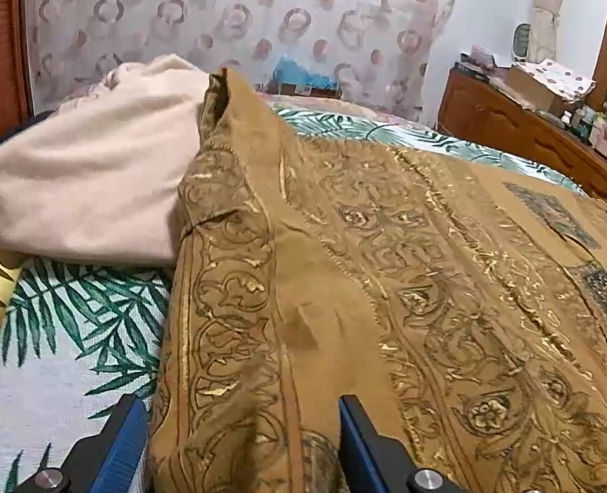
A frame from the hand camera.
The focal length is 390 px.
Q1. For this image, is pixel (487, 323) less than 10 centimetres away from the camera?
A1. no

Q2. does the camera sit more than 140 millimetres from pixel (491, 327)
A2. yes

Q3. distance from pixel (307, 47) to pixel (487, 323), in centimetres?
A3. about 204.7 centimetres

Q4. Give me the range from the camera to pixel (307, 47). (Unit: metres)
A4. about 1.902 metres

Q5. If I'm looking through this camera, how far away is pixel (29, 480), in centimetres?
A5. about 5.6 centimetres

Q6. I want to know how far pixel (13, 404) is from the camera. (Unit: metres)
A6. about 0.109 metres

